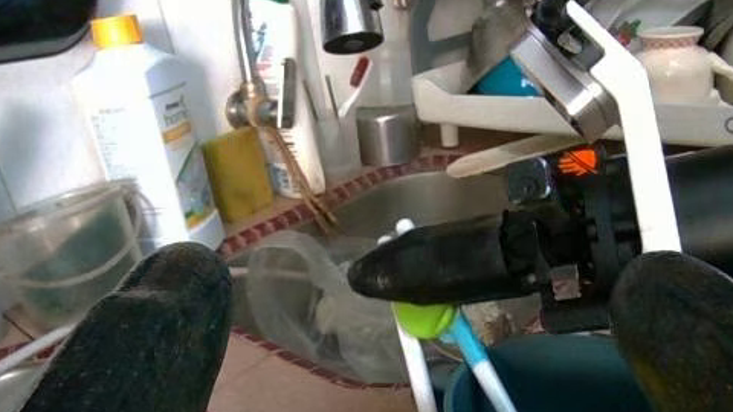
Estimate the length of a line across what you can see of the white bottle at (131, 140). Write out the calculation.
Real size ≈ 8.4 cm
Edge pixels: (98, 150), (192, 123)
Apparent size = √((192 - 98)² + (150 - 123)²) = 98 px
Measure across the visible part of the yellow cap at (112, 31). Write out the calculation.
Real size ≈ 3.8 cm
Edge pixels: (92, 34), (139, 28)
Apparent size = √((139 - 92)² + (34 - 28)²) = 47 px
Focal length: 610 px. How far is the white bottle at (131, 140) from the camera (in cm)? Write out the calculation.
Depth = focal length · real size / apparent size = 610 · 8.4 / 98 = 52.3 cm
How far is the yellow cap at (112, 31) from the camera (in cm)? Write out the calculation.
Depth = focal length · real size / apparent size = 610 · 3.8 / 47 = 49.3 cm
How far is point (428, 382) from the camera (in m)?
0.244
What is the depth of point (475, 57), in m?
0.800
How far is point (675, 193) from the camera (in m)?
0.183
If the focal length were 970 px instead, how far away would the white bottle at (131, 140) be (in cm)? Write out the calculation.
Depth = focal length · real size / apparent size = 970 · 8.4 / 98 = 83.1 cm
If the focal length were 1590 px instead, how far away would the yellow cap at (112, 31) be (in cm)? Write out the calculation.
Depth = focal length · real size / apparent size = 1590 · 3.8 / 47 = 128.6 cm
